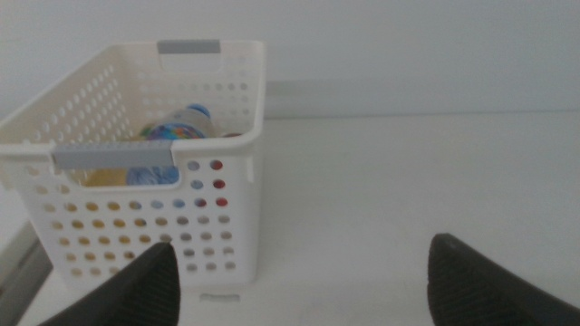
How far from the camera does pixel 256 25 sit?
0.570 m

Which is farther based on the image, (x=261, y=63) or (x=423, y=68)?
(x=423, y=68)

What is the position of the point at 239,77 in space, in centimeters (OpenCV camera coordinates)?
(-6.6, -10.6, 49.6)

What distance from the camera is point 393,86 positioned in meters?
0.624

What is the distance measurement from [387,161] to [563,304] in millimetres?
446

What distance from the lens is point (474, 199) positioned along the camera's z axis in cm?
44.4

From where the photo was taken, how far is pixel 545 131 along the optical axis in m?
0.578

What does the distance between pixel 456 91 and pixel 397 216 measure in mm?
304

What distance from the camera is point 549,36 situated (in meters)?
0.591

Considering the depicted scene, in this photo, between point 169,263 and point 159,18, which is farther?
point 159,18

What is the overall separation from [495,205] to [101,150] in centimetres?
38.0

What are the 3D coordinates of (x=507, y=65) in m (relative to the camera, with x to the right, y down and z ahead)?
(0.317, -0.148, 0.612)

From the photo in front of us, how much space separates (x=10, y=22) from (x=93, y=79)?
0.238 meters

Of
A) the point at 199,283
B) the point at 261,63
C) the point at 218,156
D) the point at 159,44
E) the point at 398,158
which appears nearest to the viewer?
the point at 218,156

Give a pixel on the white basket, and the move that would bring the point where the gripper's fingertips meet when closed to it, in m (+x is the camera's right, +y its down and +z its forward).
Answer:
(227, 163), offset (-0.047, -0.030, 0.145)

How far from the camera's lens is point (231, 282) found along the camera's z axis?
0.344 meters

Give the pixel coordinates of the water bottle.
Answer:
(186, 122)

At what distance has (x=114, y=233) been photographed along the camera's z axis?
0.298 metres

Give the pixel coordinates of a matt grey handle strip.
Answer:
[188, 47]

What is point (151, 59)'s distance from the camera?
48.3cm
